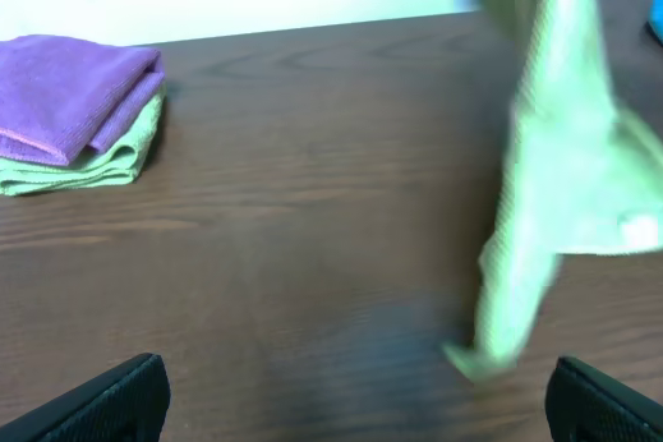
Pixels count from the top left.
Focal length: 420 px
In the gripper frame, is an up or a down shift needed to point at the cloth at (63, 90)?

In the gripper frame, the vertical direction toward the cloth at (63, 90) is up.

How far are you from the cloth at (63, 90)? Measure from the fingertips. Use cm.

Measured at the fingertips, my distance to the cloth at (63, 90) is 36.8 cm.

